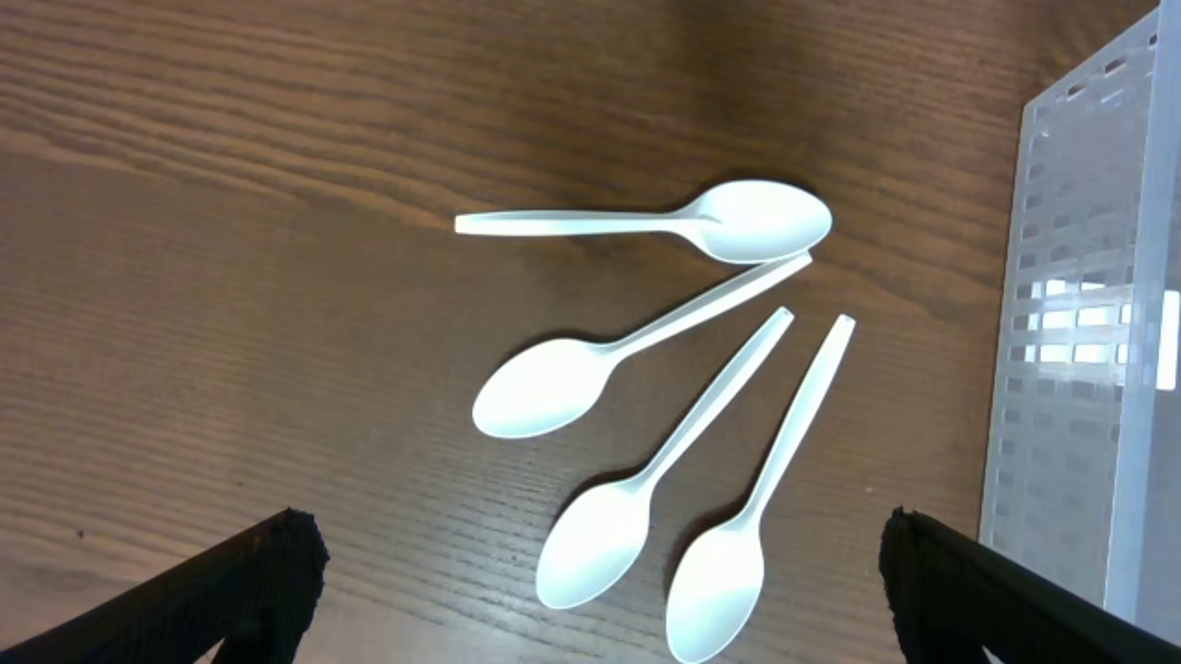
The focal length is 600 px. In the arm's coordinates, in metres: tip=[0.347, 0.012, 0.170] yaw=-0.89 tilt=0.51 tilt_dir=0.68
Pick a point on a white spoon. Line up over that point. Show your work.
White spoon: at (757, 220)
Going straight down, the gripper lands at: (593, 429)
Gap right in the image ≈ 0.074 m
Gap up in the image ≈ 0.095 m
Image right, in the arm's axes = (cos(yaw), sin(yaw)) = (cos(-0.89), sin(-0.89)) = (0.629, -0.777)
Image up, in the arm's axes = (-sin(yaw), cos(yaw)) = (0.777, 0.629)
Move = gap right * image right + gap up * image up = 0.074 * (0.629, -0.777) + 0.095 * (0.777, 0.629) = (0.120, 0.002) m
Target = tip + move = (0.347, 0.012) + (0.120, 0.002) = (0.467, 0.014) m
Distance to move = sqrt(0.120^2 + 0.002^2) = 0.120 m
Lined up before the move (within 0.02 m)? 0.120 >= 0.02, so no
